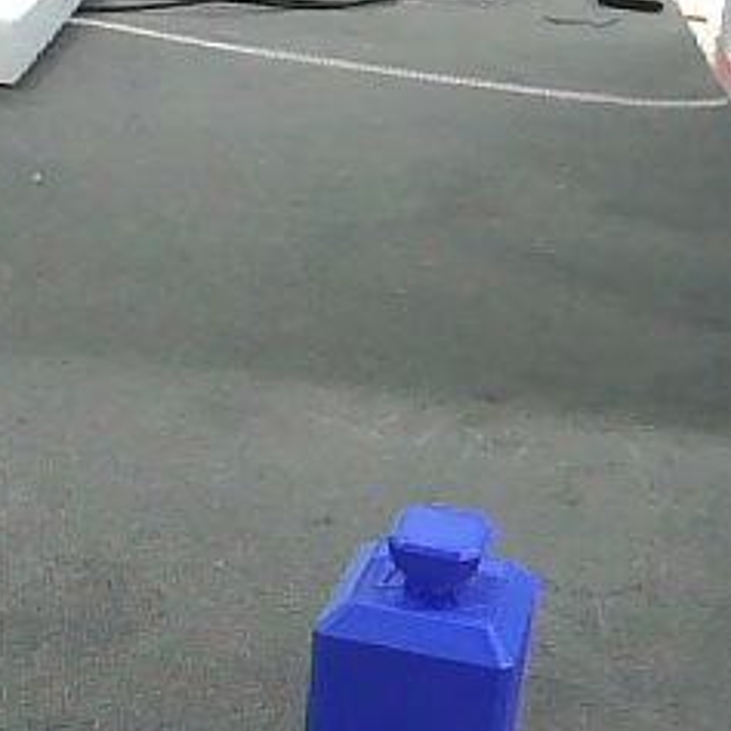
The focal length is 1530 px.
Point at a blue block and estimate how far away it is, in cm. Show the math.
Location: (427, 627)
Edge pixels: (313, 683), (517, 714)
Size in the image = √((517 − 313)² + (714 − 683)²) = 206 px
Physical size ≈ 4.5 cm
Depth = focal length × physical size ÷ size in the image = 1530 × 4.5 ÷ 206 = 33.4 cm
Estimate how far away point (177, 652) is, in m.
0.443
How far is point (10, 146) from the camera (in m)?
0.915
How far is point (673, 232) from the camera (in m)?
0.930
